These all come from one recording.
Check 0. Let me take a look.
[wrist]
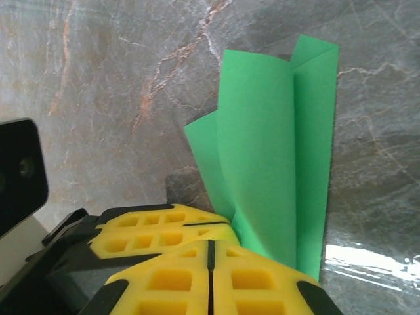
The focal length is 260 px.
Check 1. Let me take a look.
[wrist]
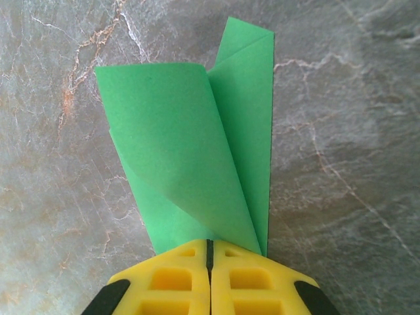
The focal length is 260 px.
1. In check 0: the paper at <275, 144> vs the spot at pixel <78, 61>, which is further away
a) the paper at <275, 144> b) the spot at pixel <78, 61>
b)
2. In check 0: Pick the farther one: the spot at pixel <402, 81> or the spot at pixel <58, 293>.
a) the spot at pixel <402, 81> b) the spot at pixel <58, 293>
b)
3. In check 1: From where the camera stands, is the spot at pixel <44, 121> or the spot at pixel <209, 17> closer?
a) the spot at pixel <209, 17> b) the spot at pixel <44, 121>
a)
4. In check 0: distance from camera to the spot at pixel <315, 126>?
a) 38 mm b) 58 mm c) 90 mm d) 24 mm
c)
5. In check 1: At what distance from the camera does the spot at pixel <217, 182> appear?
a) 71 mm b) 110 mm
a)
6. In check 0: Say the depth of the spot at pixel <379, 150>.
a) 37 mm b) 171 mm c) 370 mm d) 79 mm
d)
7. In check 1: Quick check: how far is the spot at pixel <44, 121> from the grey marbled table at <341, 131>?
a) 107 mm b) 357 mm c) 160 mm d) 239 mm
c)
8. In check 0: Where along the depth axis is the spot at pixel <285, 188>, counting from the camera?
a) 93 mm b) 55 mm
a)
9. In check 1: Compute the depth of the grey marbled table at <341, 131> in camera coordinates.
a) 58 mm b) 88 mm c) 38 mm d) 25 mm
a)
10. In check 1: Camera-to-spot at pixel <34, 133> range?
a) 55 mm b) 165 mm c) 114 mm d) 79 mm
b)
